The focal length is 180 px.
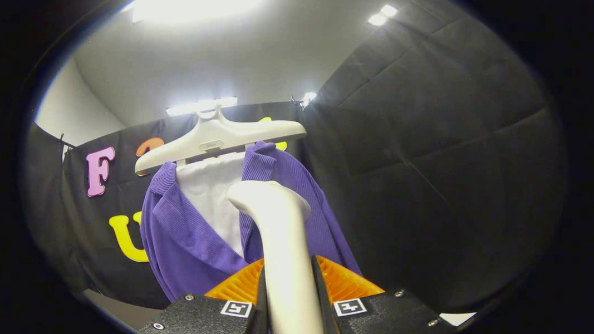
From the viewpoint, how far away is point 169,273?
0.653 feet

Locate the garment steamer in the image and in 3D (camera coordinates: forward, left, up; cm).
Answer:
(281, 247), at (11.0, 1.0, -6.2)

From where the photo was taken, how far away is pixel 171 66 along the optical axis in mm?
1451

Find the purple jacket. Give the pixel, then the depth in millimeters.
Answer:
[181,237], 217 millimeters

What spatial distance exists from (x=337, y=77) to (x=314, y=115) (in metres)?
0.351

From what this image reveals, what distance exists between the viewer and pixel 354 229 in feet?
2.770

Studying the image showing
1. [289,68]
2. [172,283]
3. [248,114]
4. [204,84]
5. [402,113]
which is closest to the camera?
[172,283]

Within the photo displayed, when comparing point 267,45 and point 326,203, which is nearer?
point 326,203

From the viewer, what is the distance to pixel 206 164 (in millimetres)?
297

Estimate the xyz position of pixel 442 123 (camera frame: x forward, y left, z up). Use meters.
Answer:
(0.394, -0.428, 0.154)

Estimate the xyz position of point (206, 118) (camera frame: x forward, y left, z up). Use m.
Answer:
(0.342, 0.189, 0.120)

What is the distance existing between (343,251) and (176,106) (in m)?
3.139

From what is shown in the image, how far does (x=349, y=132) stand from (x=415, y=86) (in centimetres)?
43.1

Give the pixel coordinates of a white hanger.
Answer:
(220, 136)

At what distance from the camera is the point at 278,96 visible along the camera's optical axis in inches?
125.69

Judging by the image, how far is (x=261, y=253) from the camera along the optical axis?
25.1 centimetres

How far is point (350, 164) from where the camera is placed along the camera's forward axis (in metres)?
0.851

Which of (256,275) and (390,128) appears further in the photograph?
(390,128)

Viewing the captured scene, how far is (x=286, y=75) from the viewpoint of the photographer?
8.428 ft

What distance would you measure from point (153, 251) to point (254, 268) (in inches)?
10.30
